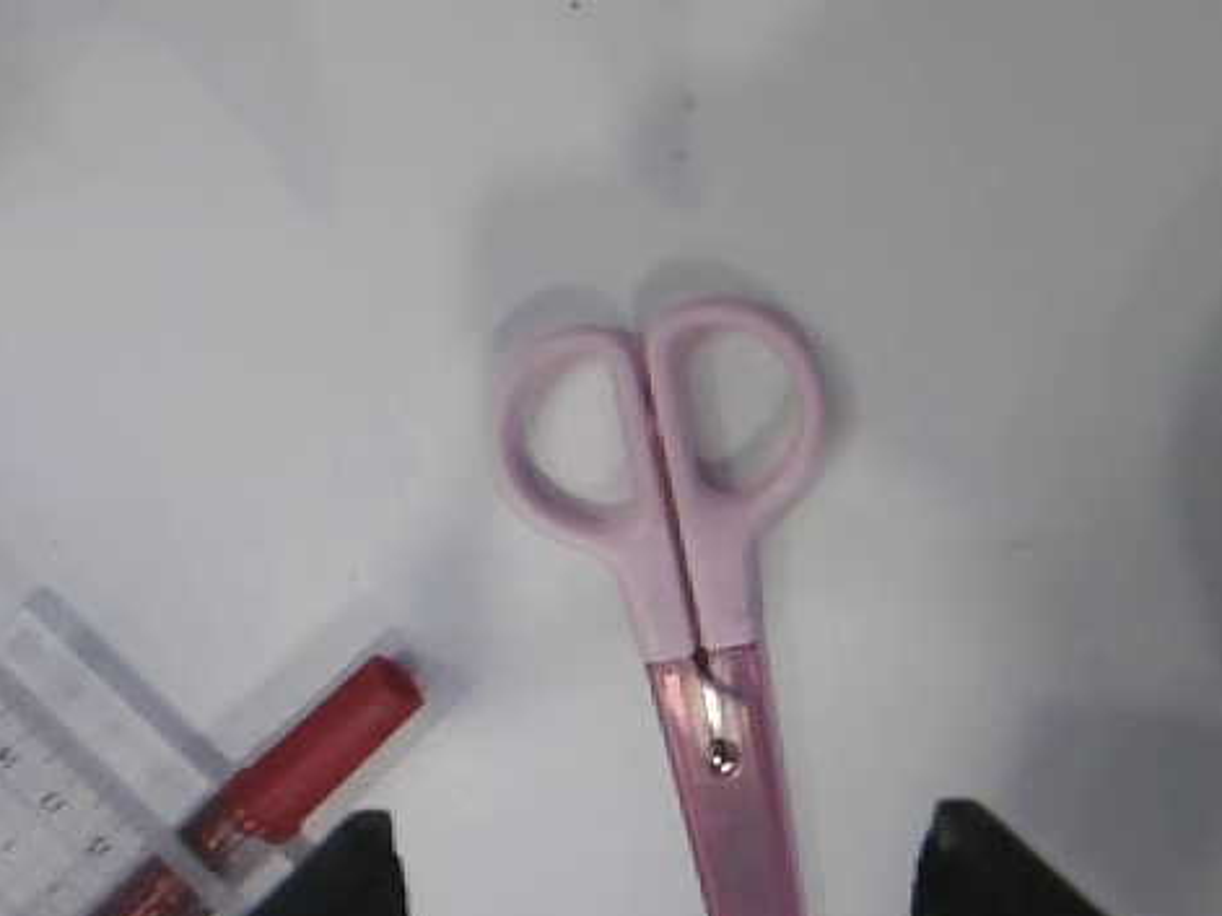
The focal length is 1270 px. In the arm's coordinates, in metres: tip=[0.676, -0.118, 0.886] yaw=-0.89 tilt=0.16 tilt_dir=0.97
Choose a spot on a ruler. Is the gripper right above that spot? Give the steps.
Ruler: at (11, 779)
Where the gripper would land: (666, 590)
Offset right in the image ≈ -0.102 m
Offset up in the image ≈ -0.028 m
Image right, in the arm's axes = (cos(yaw), sin(yaw)) = (cos(-0.89), sin(-0.89)) = (0.629, -0.777)
Image up, in the arm's axes = (-sin(yaw), cos(yaw)) = (0.777, 0.629)
Move = offset right × image right + offset up × image up = -0.102 × (0.629, -0.777) + (-0.028) × (0.777, 0.629) = (-0.086, 0.062) m
Goal = tip + move = (0.676, -0.118) + (-0.086, 0.062) = (0.590, -0.056) m
Distance to move = √((-0.086)² + 0.062²) = 0.106 m
Lined up (within 0.02 m)? 0.106 ≥ 0.02, so no
